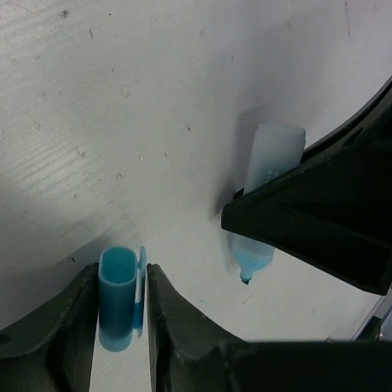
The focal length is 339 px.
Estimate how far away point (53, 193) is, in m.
0.128
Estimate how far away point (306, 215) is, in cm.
15.0
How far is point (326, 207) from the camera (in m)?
0.144
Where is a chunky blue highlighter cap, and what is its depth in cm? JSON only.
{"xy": [117, 290], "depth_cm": 12.3}
